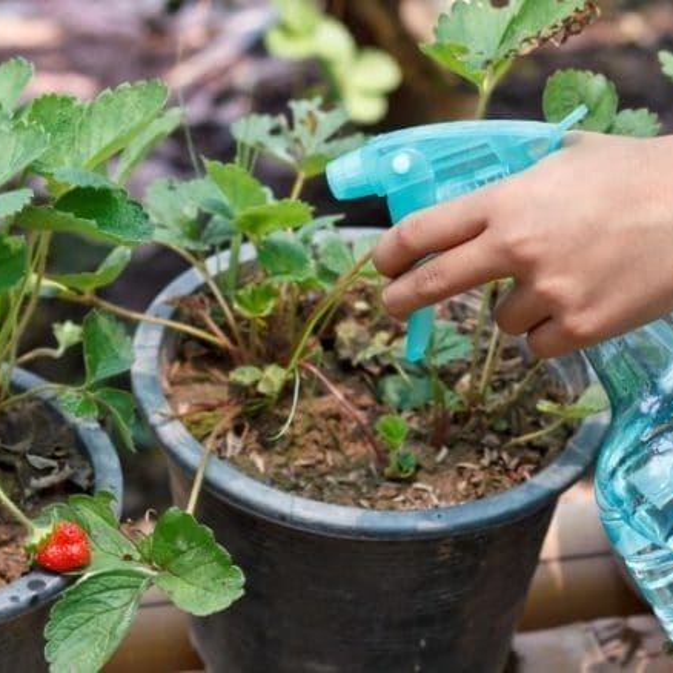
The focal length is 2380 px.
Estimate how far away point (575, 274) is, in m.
0.82
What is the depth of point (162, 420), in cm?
96.3
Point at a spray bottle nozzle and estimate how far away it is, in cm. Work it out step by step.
Pixel: (441, 172)
Endpoints: (337, 197), (583, 105)
Apparent span = sqrt((583 - 337)^2 + (197 - 105)^2) = 263 px
Real span: about 9.6 cm
Depth = focal length * real span / apparent span = 2380 * 9.6 / 263 = 86.9 cm
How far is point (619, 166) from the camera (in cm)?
82.2
